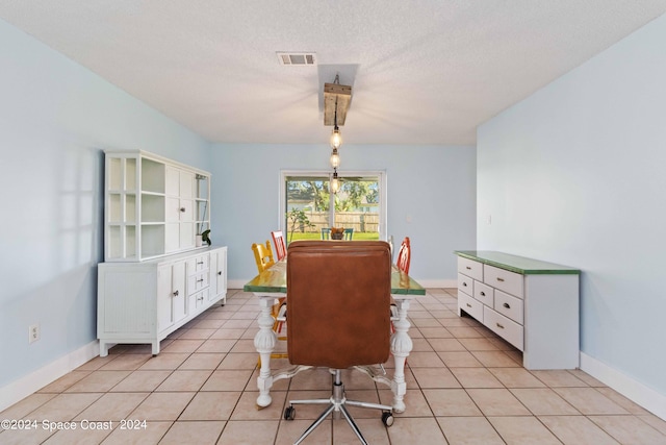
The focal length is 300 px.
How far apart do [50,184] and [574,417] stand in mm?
3894

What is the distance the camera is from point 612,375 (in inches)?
83.0

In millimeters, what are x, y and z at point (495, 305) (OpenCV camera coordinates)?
(1554, 794, 2818)

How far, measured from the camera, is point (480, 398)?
1986 millimetres

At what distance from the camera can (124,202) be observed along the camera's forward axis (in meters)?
2.70

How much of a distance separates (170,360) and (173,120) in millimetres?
2904

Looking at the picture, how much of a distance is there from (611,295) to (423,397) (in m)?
1.57

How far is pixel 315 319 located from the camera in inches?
56.4

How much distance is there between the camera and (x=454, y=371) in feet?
7.70

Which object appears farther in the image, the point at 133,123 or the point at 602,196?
the point at 133,123

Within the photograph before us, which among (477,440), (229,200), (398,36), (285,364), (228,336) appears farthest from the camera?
(229,200)

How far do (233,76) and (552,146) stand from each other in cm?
296

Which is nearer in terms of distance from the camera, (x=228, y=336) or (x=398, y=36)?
(x=398, y=36)

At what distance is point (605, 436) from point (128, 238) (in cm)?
388

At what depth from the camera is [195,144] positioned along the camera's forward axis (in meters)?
4.48

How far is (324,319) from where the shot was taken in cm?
143

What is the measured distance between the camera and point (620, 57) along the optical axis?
82.2 inches

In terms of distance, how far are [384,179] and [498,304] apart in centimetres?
291

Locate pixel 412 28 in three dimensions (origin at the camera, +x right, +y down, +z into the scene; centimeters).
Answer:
(52, -127, 193)

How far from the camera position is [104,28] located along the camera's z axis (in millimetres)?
1973

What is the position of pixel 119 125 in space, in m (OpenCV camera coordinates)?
(-2.09, -0.95, 2.89)

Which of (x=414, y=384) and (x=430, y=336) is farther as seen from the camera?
(x=430, y=336)

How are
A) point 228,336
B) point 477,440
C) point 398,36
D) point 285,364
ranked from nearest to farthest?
point 477,440, point 398,36, point 285,364, point 228,336
